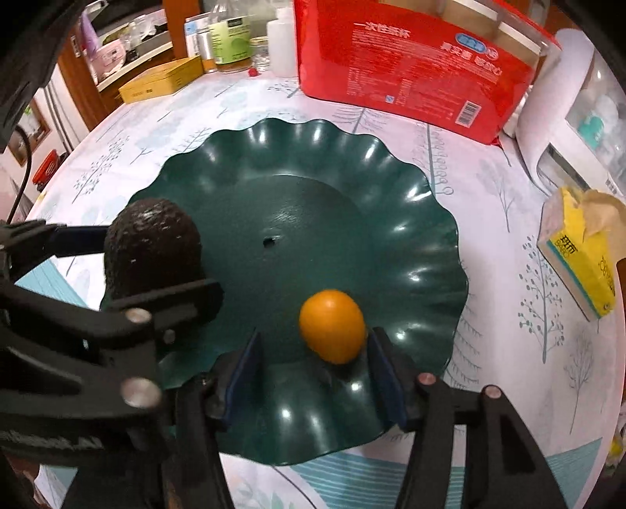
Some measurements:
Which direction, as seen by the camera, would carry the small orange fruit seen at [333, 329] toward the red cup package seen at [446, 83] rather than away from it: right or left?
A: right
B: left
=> A: right
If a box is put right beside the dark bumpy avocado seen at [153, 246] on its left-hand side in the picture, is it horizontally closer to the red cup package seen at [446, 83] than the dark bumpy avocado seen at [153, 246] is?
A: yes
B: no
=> B: no
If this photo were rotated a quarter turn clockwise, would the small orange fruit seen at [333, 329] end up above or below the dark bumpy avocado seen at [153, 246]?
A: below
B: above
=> A: below
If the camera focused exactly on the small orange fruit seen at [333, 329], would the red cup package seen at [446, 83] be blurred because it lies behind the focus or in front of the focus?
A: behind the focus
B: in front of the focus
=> A: behind the focus
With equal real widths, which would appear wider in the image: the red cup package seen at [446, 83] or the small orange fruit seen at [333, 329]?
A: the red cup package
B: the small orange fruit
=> B: the small orange fruit
